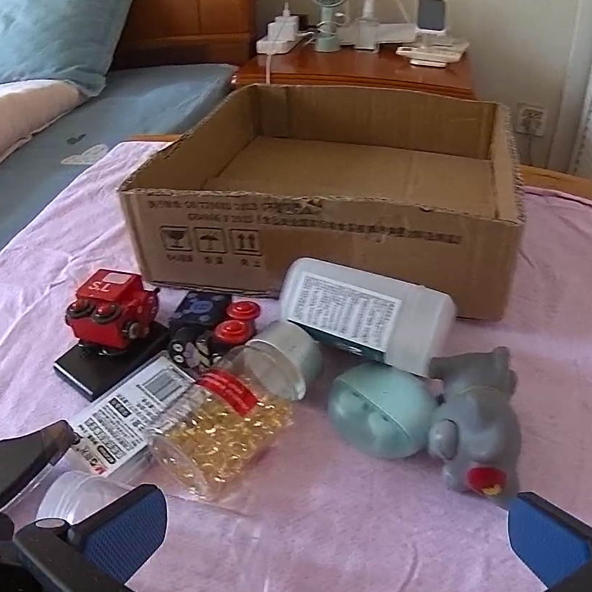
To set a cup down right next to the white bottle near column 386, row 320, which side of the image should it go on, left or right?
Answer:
right
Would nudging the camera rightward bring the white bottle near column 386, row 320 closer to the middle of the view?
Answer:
yes
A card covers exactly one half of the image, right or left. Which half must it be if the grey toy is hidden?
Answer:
right
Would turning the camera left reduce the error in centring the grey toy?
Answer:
no
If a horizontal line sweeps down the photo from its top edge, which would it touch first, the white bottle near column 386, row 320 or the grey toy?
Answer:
the white bottle
